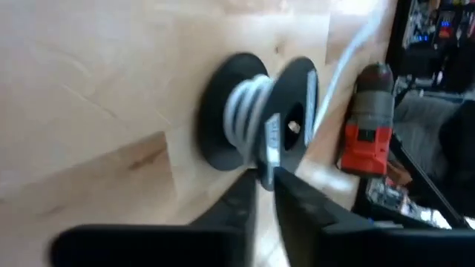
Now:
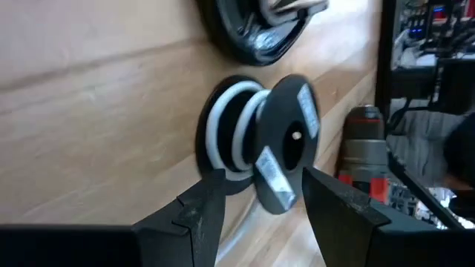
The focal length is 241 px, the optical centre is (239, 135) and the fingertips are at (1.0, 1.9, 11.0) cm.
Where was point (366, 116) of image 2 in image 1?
[378, 71]
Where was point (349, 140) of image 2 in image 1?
[359, 93]
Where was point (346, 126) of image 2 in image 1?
[358, 82]
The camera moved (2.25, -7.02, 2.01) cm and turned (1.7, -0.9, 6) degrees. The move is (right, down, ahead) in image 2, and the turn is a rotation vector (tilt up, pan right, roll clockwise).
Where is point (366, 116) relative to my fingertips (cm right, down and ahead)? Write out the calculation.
Match in image 1: (378, 71)
Lens distortion: small
Without the rotation = (378, 71) rotated by (-1.7, 0.9, -6) degrees = (375, 64)
Shift in y = 64 - 116 = -52 px
Pixels from centre = 64 - 135 = -71 px
Depth = (focal length * move down - pixels from centre * move ahead) / shift = (241 * (-7.02) - (-71) * 2.01) / (-52) = (-1691.82 - (-142.71)) / (-52) = -1549.11 / (-52) = 29.8 cm
Right of the camera: about 15.9 cm
Down from the camera: about -2.4 cm
From the fingertips = (right, down, depth) - fingertips = (15.9, -2.4, 29.8) - (1.0, 1.9, 11.0) = (14.9, -4.3, 18.8) cm
Would the fingertips close on that exact spot? no
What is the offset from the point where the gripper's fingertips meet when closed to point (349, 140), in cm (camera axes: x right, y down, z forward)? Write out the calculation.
Match in image 1: (359, 93)
Lens distortion: small
Without the rotation = (359, 93) rotated by (-1.7, 0.9, -6) degrees = (358, 88)
Shift in y = 88 - 140 = -52 px
Pixels from centre = 88 - 135 = -47 px
Depth = (focal length * move down - pixels from centre * move ahead) / shift = (241 * (-7.02) - (-47) * 2.01) / (-52) = (-1691.82 - (-94.47)) / (-52) = -1597.35 / (-52) = 30.7 cm
Right of the camera: about 14.2 cm
Down from the camera: about 0.7 cm
From the fingertips = (right, down, depth) - fingertips = (14.2, 0.7, 30.7) - (1.0, 1.9, 11.0) = (13.2, -1.2, 19.7) cm
Would the fingertips close on that exact spot? no
